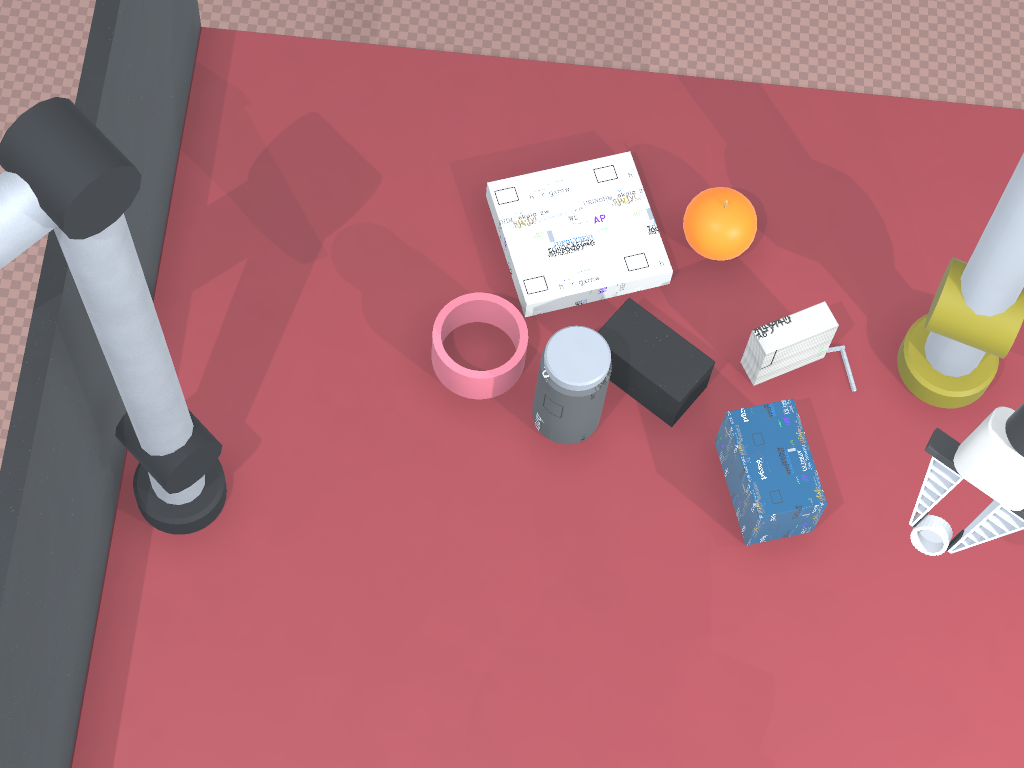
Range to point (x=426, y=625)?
6.1 feet
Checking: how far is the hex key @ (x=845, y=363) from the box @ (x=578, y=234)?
1.0 feet
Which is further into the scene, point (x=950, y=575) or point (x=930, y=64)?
point (x=930, y=64)
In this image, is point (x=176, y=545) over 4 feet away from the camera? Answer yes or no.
yes
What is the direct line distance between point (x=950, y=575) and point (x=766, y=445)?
0.7 feet
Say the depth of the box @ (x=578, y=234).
6.6 feet
